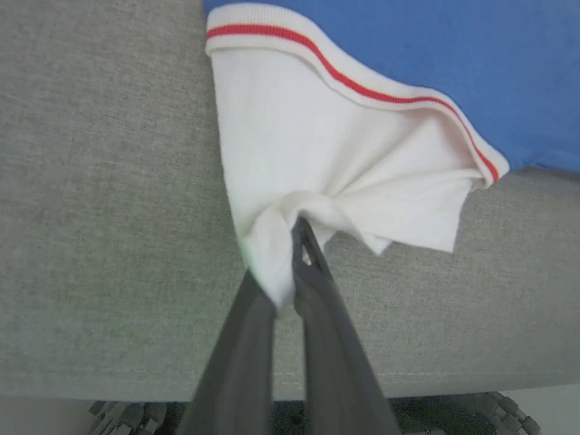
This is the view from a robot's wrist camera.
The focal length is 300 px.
Is the spot at (x=299, y=31) at a shallower depth than the spot at (x=459, y=389)?
Answer:
Yep
camera to the spot at (x=2, y=231) distance pls
(Unit: inches)
Answer:
4.0 inches
Can you measure the spot at (x=136, y=306) to the spot at (x=299, y=31), in inches?
Answer:
5.4 inches
How far do you reckon the spot at (x=307, y=112) is from the spot at (x=191, y=98), in inches?
Answer:
2.0 inches
How far does the spot at (x=307, y=112) lie from the point of view of this shot, in inches?
Answer:
5.2 inches
Estimate depth: the spot at (x=136, y=306). (Unit: inches)
Answer:
4.7 inches
